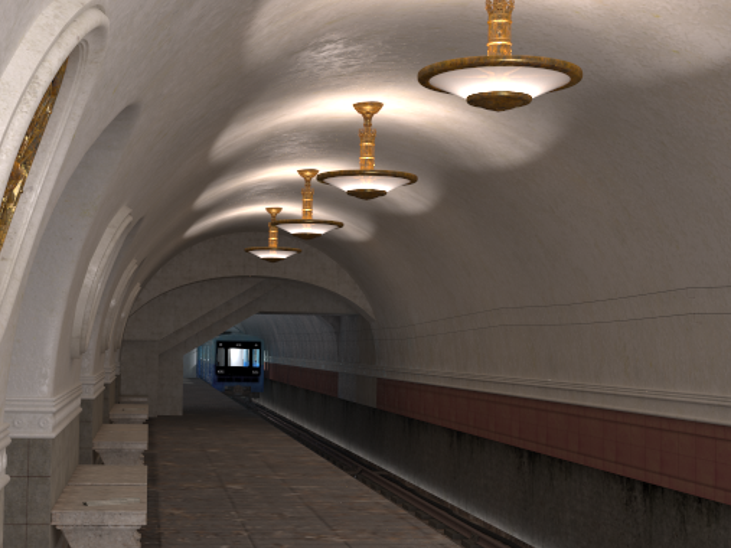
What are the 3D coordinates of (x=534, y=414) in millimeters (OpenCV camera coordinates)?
(2177, 1822, 16714)

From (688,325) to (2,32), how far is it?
31.7ft

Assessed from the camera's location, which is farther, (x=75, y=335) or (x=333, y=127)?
(x=333, y=127)

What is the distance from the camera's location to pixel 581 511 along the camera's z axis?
1514 centimetres

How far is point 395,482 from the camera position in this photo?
2476 cm

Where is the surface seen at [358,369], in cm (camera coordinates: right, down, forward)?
(-18, 228, 3048)

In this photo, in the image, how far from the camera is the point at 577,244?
13.8 m

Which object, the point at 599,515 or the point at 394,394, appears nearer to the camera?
the point at 599,515

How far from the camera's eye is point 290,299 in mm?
29443

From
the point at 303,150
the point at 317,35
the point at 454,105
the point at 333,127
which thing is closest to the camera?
the point at 317,35

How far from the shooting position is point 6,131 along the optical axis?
3276 mm

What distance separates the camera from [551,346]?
15921 millimetres

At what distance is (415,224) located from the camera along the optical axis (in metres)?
19.0

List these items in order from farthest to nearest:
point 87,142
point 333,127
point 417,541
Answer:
point 333,127 > point 417,541 > point 87,142

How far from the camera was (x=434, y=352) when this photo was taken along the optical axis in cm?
2236

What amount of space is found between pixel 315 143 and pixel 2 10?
12222 millimetres

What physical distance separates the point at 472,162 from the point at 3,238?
34.2 feet

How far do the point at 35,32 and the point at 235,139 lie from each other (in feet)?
30.9

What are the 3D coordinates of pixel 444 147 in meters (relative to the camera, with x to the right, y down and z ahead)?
(0.87, -1.40, 14.24)

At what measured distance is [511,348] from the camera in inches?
696

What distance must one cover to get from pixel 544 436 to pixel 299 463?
11.1ft

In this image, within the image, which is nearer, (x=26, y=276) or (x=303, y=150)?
(x=26, y=276)

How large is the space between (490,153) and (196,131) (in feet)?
13.8
